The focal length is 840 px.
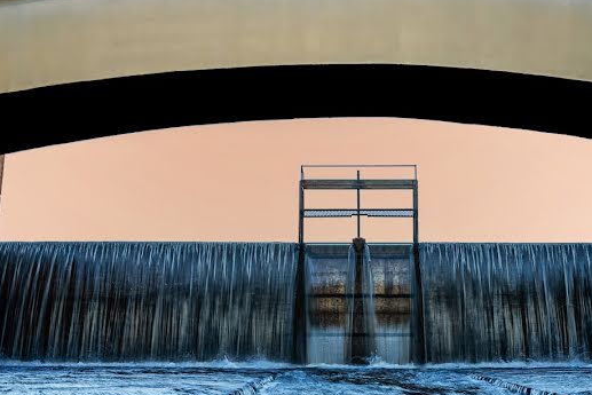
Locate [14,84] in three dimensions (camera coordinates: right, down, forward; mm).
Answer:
(-2563, -1043, 7883)

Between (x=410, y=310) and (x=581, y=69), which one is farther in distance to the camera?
(x=410, y=310)

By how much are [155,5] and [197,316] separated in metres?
9.60

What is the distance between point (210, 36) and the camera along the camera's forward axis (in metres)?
7.74

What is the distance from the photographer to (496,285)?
655 inches

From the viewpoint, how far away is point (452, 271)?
1685cm

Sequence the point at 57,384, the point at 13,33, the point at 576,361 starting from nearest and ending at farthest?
the point at 57,384 → the point at 13,33 → the point at 576,361

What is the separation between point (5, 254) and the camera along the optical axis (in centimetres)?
1743

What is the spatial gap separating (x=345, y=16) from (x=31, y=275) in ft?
37.3

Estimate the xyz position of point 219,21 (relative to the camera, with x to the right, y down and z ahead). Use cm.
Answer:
(-71, -163, 777)

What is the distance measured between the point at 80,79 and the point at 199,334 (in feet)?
30.7

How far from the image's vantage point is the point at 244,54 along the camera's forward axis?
7.69 meters

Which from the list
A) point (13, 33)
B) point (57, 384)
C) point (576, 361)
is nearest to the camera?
point (57, 384)

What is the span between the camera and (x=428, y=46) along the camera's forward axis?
7566 mm

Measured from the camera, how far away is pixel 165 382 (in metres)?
6.69

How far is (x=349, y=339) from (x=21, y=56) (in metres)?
9.74

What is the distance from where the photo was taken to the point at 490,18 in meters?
7.62

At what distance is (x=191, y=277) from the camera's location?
1703 cm

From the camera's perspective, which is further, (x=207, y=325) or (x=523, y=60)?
(x=207, y=325)

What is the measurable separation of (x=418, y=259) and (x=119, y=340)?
5929 millimetres

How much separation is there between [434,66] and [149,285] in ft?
35.2

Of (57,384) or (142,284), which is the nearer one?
(57,384)

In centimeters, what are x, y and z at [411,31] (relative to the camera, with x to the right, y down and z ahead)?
(106, -153, 761)
